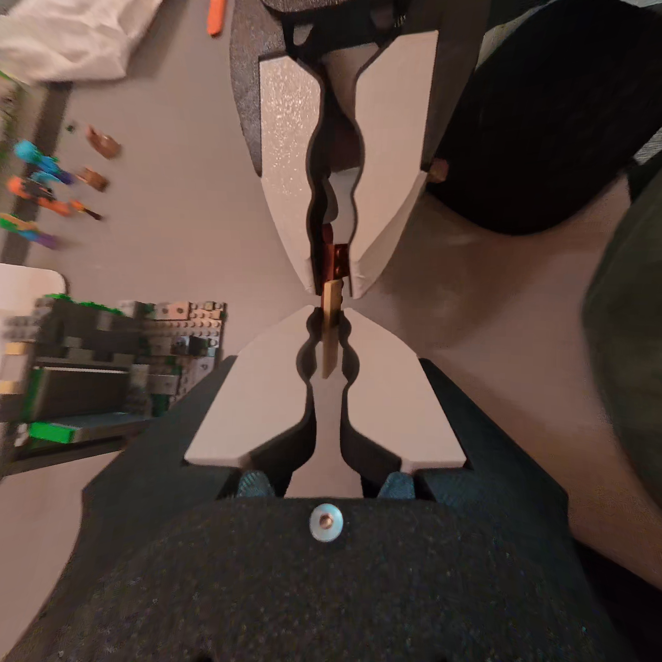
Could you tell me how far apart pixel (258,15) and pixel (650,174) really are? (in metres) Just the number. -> 0.261
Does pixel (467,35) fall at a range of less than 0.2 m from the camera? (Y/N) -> Y
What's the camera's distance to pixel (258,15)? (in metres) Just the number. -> 0.105
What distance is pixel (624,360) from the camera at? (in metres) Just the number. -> 0.147
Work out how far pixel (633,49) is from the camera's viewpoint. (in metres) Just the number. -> 0.188
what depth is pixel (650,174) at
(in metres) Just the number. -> 0.191
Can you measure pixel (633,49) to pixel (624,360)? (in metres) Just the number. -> 0.215
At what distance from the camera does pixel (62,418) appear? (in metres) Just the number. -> 0.188
